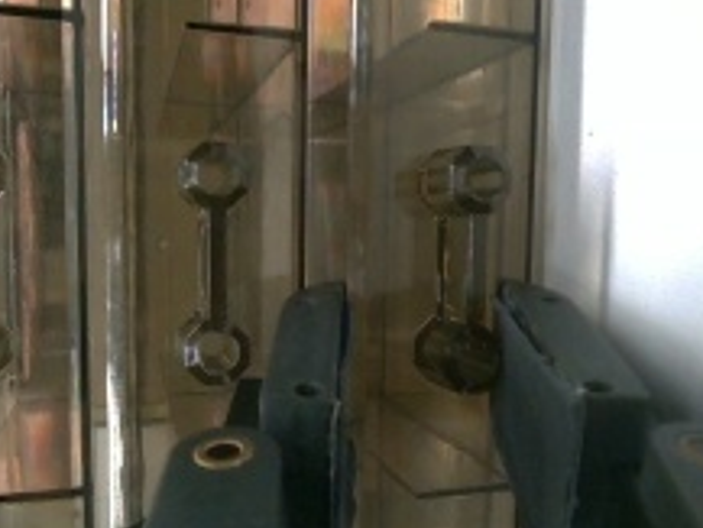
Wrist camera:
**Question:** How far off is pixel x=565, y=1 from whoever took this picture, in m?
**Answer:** 0.097

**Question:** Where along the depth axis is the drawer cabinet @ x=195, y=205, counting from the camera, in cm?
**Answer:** 9.1

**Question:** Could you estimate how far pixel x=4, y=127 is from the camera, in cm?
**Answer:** 8.7

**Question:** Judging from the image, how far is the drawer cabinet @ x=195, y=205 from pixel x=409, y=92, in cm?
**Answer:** 3.3

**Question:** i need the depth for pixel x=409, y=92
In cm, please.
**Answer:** 9.9

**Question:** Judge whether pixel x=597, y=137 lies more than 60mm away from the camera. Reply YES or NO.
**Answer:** YES

